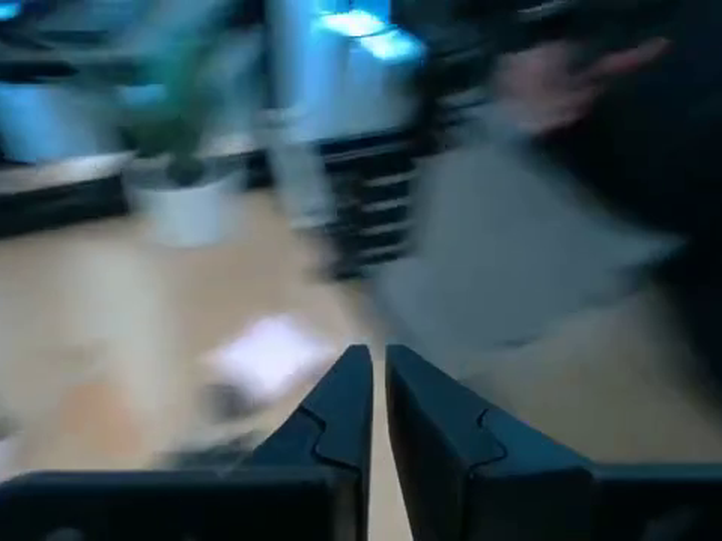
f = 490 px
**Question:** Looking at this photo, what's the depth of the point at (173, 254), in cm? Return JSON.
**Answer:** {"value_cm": 52.0}

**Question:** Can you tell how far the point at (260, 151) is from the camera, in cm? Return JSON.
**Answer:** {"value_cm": 61.8}

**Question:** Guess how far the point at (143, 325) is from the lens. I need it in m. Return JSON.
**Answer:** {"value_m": 0.439}

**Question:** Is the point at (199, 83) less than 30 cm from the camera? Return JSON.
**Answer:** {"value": false}

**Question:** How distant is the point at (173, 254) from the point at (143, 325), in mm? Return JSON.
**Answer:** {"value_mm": 105}

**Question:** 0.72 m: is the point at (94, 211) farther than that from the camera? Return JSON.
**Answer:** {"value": false}

